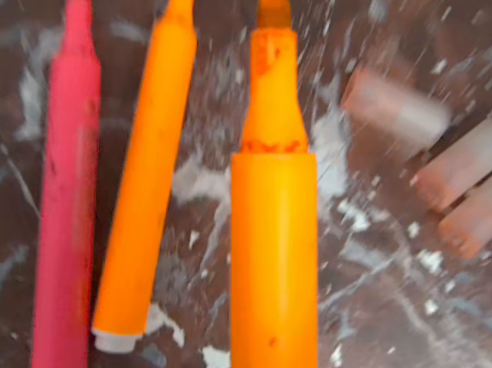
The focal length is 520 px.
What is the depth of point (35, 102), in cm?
17.2
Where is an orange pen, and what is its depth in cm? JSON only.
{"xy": [272, 268], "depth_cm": 8.2}
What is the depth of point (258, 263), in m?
0.082
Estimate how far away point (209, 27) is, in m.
0.187
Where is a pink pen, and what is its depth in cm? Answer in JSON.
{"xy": [73, 125], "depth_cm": 16.1}
